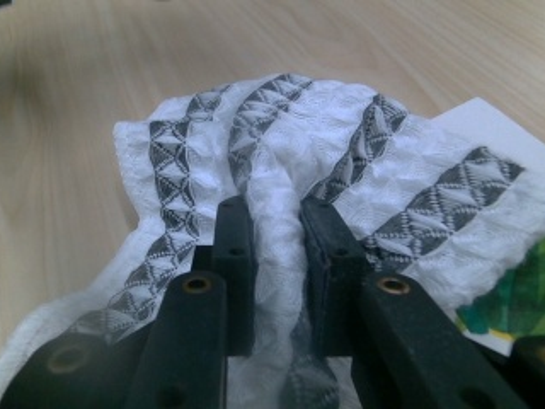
Between point (68,28) and the cloth seen at (288,162), the more distant from the lens is point (68,28).
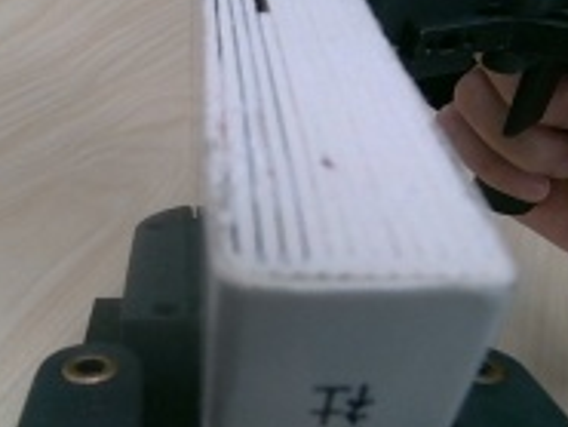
Between point (409,278) and point (81,367), the more distant from the lens is point (81,367).
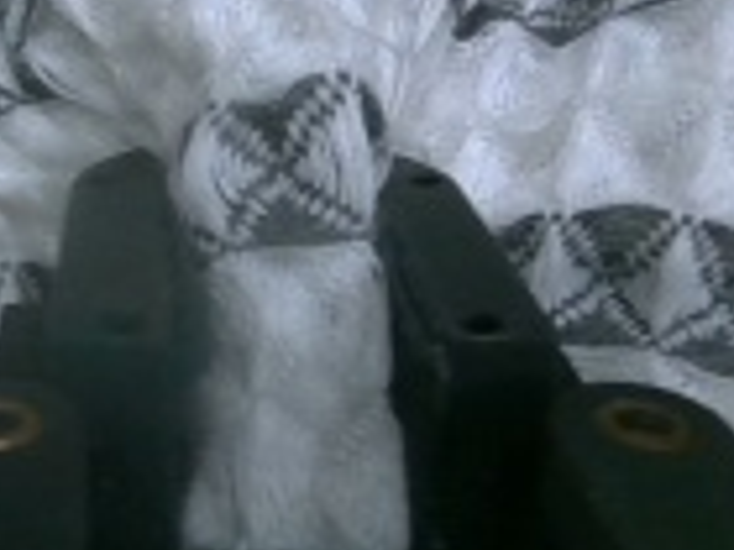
Between the cloth seen at (610,70) and point (642,531), the more distant from the lens is the cloth seen at (610,70).
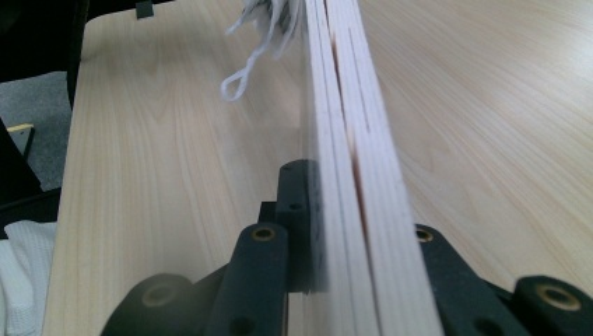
Between point (383,52) and the board seen at (350,140), the more distant from the lens is point (383,52).
